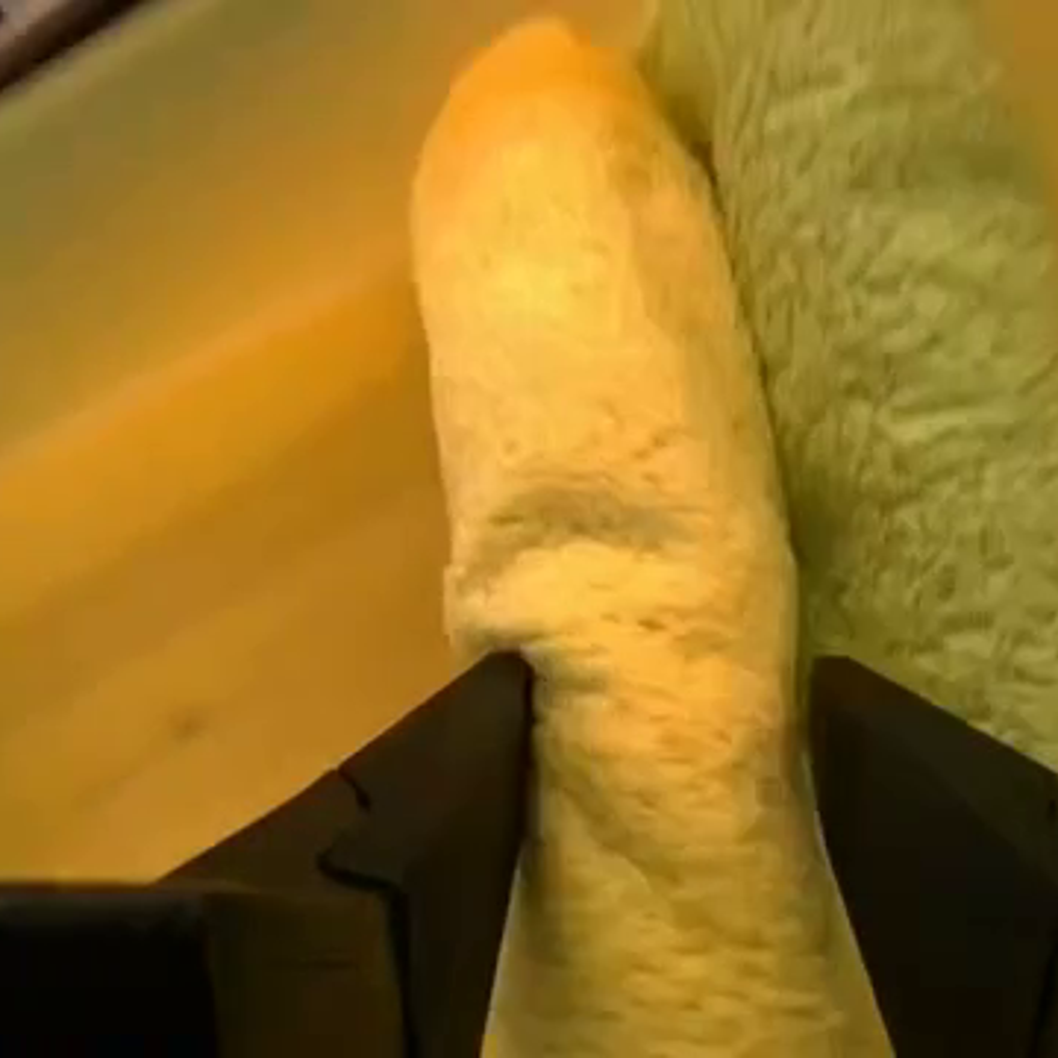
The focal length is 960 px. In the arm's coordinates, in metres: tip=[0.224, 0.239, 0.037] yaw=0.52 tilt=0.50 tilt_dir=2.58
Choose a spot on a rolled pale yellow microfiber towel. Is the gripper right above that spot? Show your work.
Rolled pale yellow microfiber towel: at (606, 559)
Where the gripper would land: (686, 704)
Offset right in the picture ≈ -0.007 m
Offset up in the picture ≈ 0.016 m
Picture right, in the arm's axes = (cos(yaw), sin(yaw)) = (cos(0.52), sin(0.52)) = (0.868, 0.497)
Picture up, in the arm's axes = (-sin(yaw), cos(yaw)) = (-0.497, 0.868)
Move = offset right × picture right + offset up × picture up = -0.007 × (0.868, 0.497) + 0.016 × (-0.497, 0.868) = (-0.014, 0.010) m
Target = tip + move = (0.224, 0.239) + (-0.014, 0.010) = (0.210, 0.249) m
Length of the move = √((-0.014)² + 0.010²) = 0.017 m
Lined up (within 0.02 m)? 0.017 < 0.02, so yes
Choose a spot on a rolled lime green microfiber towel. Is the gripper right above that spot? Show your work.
Rolled lime green microfiber towel: at (941, 442)
Where the gripper would land: (686, 704)
Offset right in the picture ≈ 0.029 m
Offset up in the picture ≈ 0.028 m
Picture right, in the arm's axes = (cos(yaw), sin(yaw)) = (cos(0.52), sin(0.52)) = (0.868, 0.497)
Picture up, in the arm's axes = (-sin(yaw), cos(yaw)) = (-0.497, 0.868)
Move = offset right × picture right + offset up × picture up = 0.029 × (0.868, 0.497) + 0.028 × (-0.497, 0.868) = (0.011, 0.039) m
Target = tip + move = (0.224, 0.239) + (0.011, 0.039) = (0.235, 0.278) m
Length of the move = √(0.011² + 0.039²) = 0.041 m
Lined up (within 0.02 m)? 0.041 ≥ 0.02, so no
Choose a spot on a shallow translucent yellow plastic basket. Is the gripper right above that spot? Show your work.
Shallow translucent yellow plastic basket: at (92, 504)
Where the gripper would land: (686, 704)
Offset right in the picture ≈ -0.125 m
Offset up in the picture ≈ 0.032 m
Picture right, in the arm's axes = (cos(yaw), sin(yaw)) = (cos(0.52), sin(0.52)) = (0.868, 0.497)
Picture up, in the arm's axes = (-sin(yaw), cos(yaw)) = (-0.497, 0.868)
Move = offset right × picture right + offset up × picture up = -0.125 × (0.868, 0.497) + 0.032 × (-0.497, 0.868) = (-0.124, -0.034) m
Target = tip + move = (0.224, 0.239) + (-0.124, -0.034) = (0.100, 0.205) m
Length of the move = √((-0.124)² + (-0.034)²) = 0.129 m
Lined up (within 0.02 m)? 0.129 ≥ 0.02, so no
